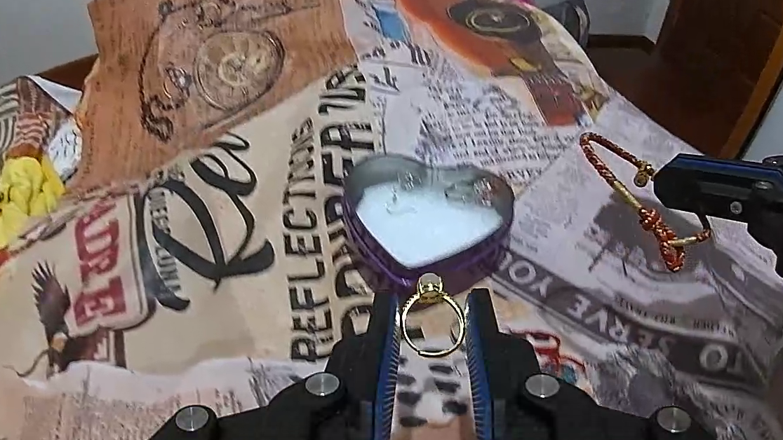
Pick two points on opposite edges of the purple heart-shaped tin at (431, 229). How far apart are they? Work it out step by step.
Physical span ≈ 9.1 cm
Opposite edges: (343, 215), (507, 241)
Apparent span = √((507 - 343)² + (241 - 215)²) = 166 px
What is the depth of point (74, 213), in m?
0.26
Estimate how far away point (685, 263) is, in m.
0.24
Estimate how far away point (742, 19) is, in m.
1.43
